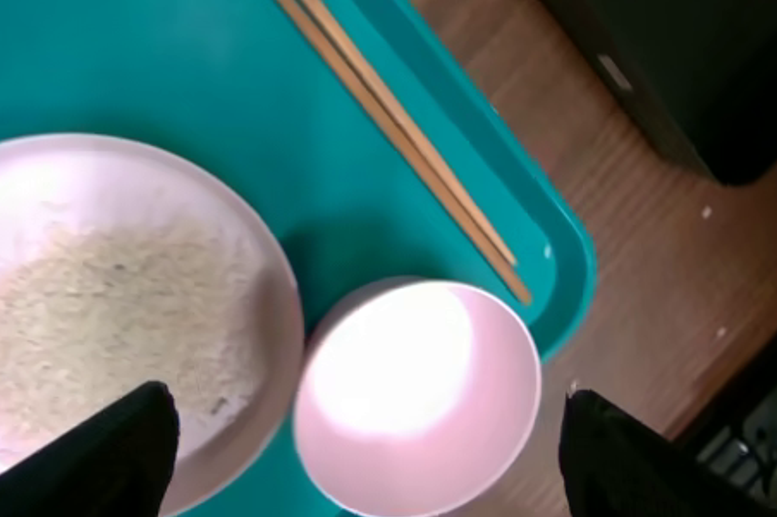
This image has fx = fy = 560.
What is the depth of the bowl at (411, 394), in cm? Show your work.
Actual span ≈ 11.5 cm
Edges: (299, 389), (537, 413)
Span in the image = √((537 − 299)² + (413 − 389)²) = 239 px
Distance = focal length × actual span / span in the image = 560 × 11.5 / 239 = 26.9 cm
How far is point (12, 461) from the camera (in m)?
0.253
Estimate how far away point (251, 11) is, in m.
0.249
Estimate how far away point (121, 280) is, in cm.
25.2
